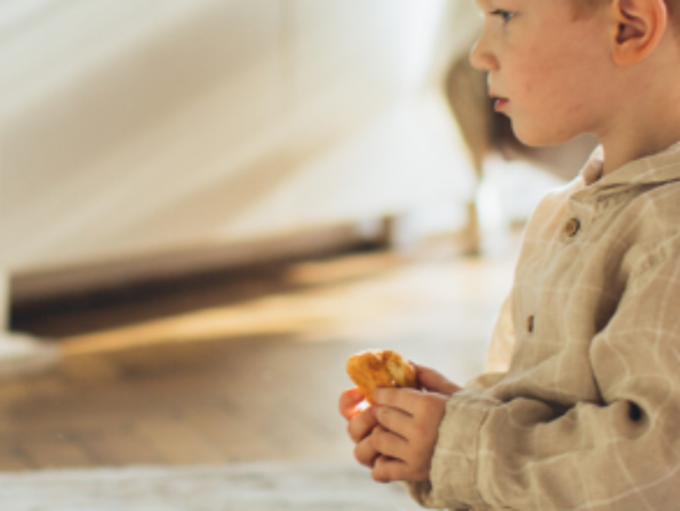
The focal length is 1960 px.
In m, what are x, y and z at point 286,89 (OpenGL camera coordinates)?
(-0.11, 0.33, -3.85)

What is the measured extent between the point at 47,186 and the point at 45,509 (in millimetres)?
1301

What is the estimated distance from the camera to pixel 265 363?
310cm

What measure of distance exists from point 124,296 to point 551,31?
95.0 inches

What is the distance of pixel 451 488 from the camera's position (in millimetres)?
1446

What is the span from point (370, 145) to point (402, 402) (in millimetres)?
2601

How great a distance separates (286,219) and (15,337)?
0.83 metres

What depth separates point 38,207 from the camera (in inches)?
134

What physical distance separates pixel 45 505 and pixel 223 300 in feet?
4.91

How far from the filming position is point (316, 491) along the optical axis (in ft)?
7.49

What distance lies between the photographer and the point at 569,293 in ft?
4.82

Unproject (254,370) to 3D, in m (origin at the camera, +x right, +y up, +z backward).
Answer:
(-0.13, -0.18, -3.04)

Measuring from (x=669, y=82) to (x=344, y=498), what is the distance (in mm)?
893

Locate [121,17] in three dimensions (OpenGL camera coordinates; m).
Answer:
(-0.39, 0.43, -3.50)

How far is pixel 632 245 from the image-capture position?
4.73ft

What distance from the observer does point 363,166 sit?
405 cm

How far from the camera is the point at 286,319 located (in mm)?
3487

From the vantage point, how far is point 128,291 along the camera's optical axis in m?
3.83
